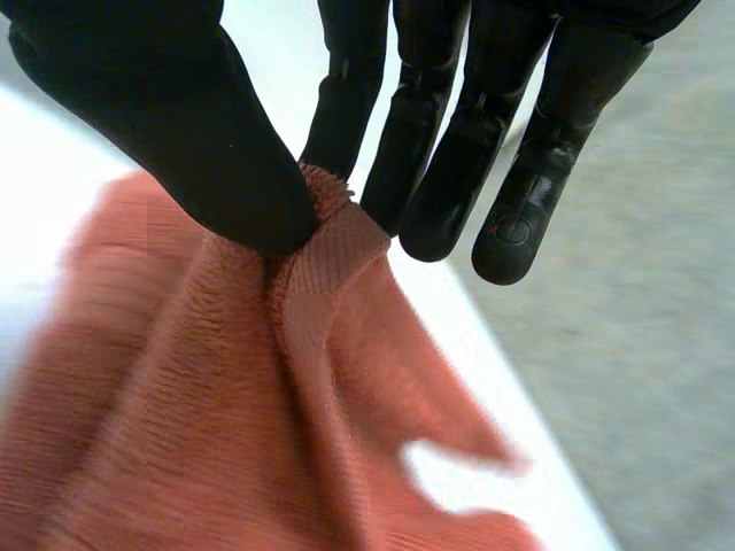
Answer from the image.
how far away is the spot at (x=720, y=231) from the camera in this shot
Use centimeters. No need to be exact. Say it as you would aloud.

fifty-six centimetres

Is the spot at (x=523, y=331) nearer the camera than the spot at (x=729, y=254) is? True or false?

false

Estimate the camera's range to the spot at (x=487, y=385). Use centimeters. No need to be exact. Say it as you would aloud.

fifty-two centimetres

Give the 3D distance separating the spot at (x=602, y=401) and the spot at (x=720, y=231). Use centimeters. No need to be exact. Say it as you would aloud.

twenty-six centimetres

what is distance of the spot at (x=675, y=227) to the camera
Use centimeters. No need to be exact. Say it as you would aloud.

sixty centimetres

